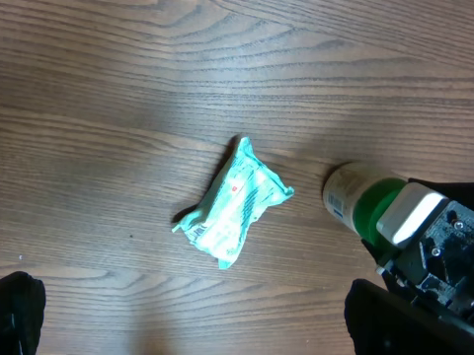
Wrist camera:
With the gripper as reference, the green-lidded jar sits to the right.
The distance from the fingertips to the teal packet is 22.5 cm.
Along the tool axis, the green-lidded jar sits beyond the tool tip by 19.8 cm.
